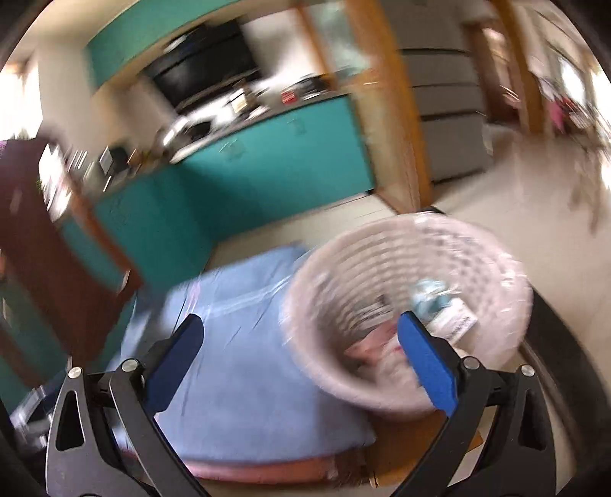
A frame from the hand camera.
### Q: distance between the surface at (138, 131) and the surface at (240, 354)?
90.3 inches

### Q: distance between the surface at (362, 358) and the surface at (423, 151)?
45.7 inches

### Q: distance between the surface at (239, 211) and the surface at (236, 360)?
57.4 inches

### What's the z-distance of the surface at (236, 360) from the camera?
10.6 inches

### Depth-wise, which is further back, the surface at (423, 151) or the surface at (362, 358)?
the surface at (423, 151)

